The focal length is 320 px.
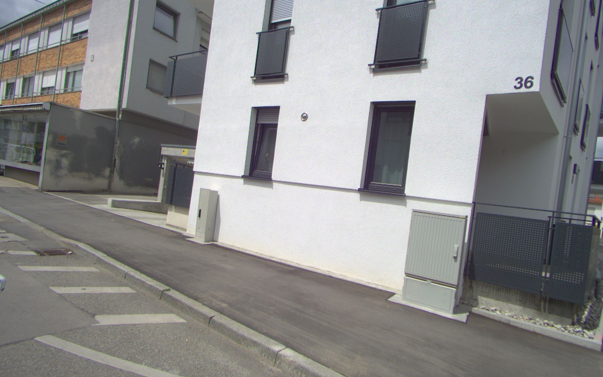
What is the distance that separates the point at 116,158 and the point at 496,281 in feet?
51.5

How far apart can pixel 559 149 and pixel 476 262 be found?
3545 mm

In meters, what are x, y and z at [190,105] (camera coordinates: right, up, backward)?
(-3.11, 2.24, -9.08)

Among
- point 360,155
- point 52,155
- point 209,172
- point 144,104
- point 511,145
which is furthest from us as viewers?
point 144,104

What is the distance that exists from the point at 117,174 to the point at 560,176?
16458 millimetres

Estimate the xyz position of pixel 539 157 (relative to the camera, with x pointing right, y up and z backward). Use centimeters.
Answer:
(490, 61, -652)

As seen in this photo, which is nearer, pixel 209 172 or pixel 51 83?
pixel 209 172

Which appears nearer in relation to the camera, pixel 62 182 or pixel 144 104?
pixel 62 182

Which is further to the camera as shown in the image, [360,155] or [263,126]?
[263,126]

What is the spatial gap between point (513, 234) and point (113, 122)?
52.0ft

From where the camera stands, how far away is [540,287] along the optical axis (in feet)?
14.3

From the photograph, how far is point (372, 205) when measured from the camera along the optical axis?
575 cm

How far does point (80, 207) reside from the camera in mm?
10376

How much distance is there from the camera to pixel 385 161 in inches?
238

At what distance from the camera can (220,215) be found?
25.5ft

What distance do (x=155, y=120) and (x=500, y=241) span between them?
1626cm

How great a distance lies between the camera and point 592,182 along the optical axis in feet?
47.1

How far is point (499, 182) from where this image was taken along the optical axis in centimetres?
685

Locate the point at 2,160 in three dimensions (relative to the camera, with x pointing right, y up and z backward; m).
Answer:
(-14.55, 1.28, -15.76)

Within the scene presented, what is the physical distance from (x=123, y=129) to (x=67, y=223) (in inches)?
323

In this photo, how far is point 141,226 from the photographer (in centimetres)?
875

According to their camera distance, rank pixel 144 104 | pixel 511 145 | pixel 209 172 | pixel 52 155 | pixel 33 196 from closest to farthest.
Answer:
1. pixel 511 145
2. pixel 209 172
3. pixel 33 196
4. pixel 52 155
5. pixel 144 104

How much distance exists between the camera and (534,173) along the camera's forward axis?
6.52 meters
